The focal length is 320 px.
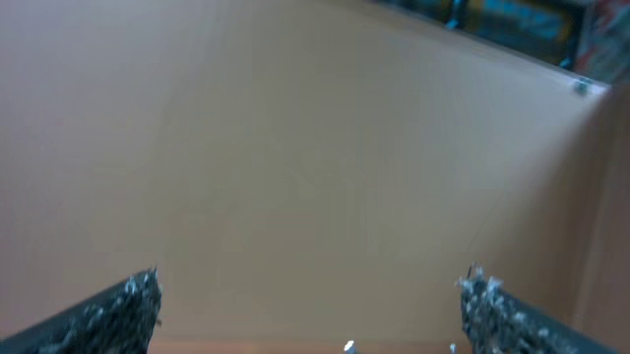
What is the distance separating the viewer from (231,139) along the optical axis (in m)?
0.638

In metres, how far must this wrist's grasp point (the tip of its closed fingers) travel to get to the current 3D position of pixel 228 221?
0.585

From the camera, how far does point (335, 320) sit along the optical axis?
2.395ft

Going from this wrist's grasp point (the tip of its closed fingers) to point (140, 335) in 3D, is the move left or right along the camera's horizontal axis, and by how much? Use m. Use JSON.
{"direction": "left", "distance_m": 0.047}

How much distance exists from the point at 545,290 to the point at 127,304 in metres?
1.111

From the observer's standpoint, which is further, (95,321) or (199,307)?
(199,307)

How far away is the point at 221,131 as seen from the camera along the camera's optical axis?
0.631 metres

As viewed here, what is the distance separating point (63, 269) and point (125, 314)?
2.178 feet

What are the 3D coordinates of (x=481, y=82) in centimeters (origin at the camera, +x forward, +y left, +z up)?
(78.0, -40.9, 23.6)

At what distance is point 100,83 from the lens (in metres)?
0.569

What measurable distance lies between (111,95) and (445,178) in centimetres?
73.3

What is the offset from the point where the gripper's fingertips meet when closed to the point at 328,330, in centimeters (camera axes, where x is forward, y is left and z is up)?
(63.2, -3.0, -31.6)

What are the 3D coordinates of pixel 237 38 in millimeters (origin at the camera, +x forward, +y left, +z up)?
(622, 152, 272)

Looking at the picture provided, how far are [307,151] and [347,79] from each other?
180 millimetres

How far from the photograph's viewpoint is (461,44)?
0.753 m

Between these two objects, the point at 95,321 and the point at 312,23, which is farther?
the point at 312,23

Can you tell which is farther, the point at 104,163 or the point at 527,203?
the point at 527,203

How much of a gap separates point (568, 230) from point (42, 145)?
126.4 cm

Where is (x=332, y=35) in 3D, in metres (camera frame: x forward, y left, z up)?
(0.669, -0.035, 0.299)

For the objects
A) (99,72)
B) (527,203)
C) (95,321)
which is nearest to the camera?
(95,321)

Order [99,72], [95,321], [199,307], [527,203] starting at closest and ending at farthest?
[95,321]
[99,72]
[199,307]
[527,203]

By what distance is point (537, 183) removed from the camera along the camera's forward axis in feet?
2.806

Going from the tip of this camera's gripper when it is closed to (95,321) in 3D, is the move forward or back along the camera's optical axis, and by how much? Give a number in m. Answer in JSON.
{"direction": "back", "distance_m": 0.026}

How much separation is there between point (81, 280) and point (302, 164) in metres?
0.473

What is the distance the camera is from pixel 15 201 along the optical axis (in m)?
0.550

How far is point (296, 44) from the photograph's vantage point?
0.652 m

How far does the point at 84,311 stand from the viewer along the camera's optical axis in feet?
0.220
